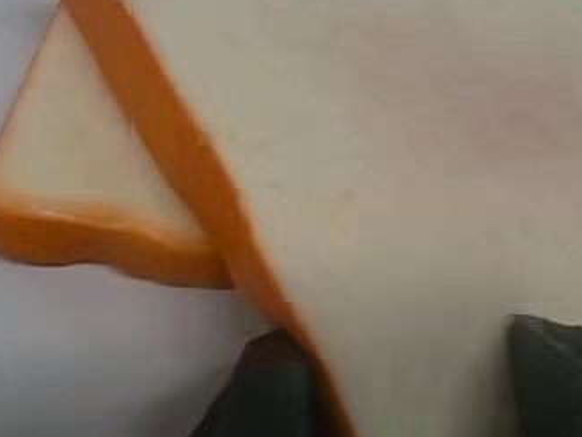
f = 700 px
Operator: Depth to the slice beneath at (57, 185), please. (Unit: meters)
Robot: 0.100
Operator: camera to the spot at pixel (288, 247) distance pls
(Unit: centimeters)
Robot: 9.6
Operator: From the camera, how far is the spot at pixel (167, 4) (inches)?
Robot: 4.5
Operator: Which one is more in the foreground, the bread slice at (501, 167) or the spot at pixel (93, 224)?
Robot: spot at pixel (93, 224)
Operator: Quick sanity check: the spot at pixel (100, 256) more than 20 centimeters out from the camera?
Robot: Nope.
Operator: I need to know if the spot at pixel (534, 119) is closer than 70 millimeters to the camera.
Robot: Nope.
